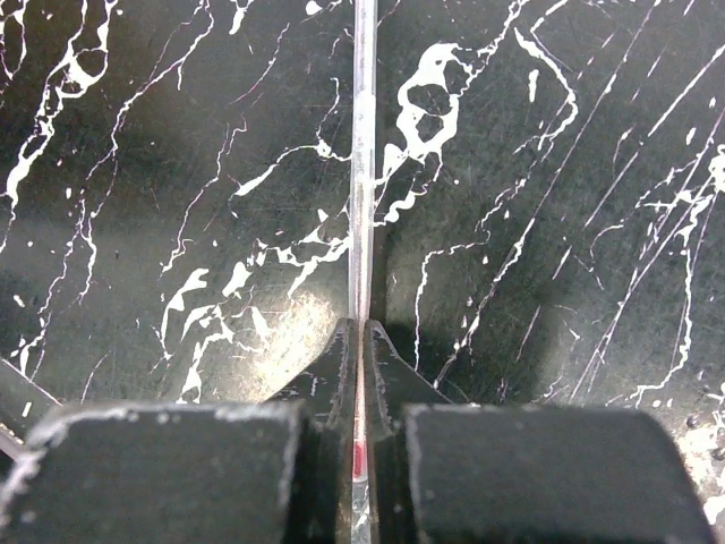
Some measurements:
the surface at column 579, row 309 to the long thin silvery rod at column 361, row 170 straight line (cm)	8.9
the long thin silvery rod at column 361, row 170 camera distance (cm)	16.4
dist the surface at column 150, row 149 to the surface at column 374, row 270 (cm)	11.1
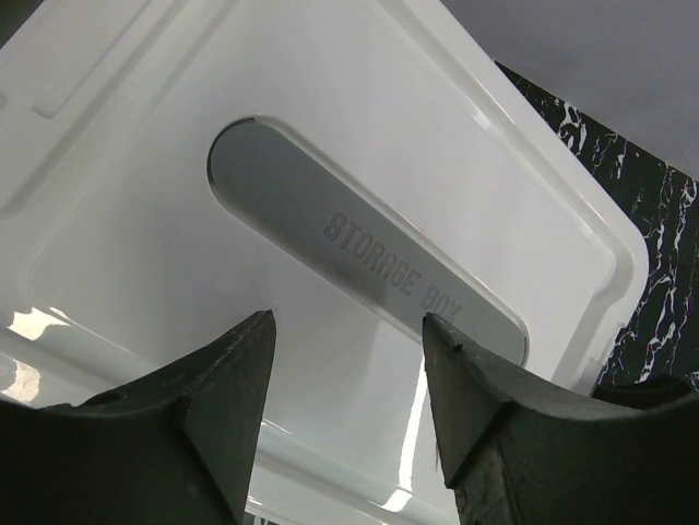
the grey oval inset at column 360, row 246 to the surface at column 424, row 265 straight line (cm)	3.1
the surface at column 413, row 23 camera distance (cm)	16.7
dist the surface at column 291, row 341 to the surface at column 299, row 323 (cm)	0.7
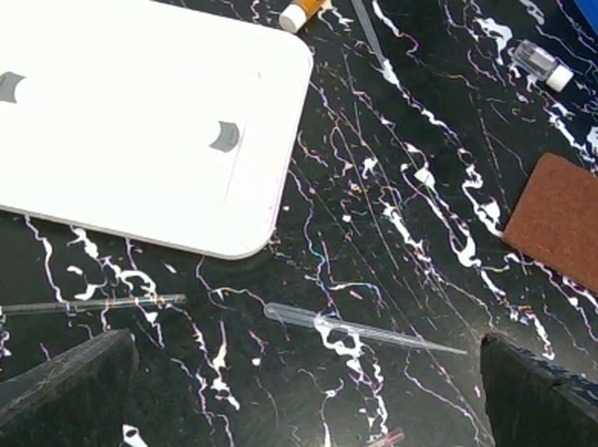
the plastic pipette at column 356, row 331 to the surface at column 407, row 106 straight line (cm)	21.5
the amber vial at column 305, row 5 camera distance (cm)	56.1
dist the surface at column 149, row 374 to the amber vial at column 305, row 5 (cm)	35.6
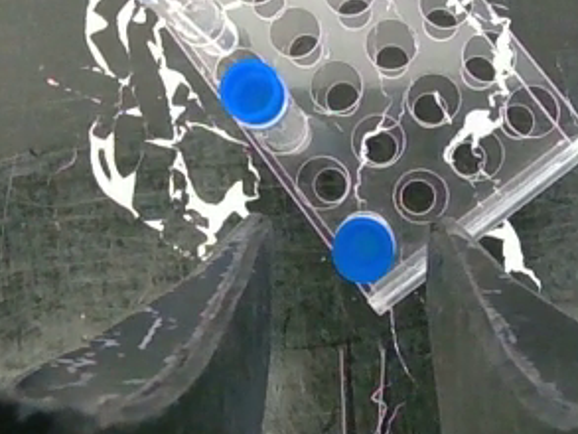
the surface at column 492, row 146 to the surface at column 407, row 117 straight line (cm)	2.8
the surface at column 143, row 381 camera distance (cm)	7.7
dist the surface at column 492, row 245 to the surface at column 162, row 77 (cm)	11.7
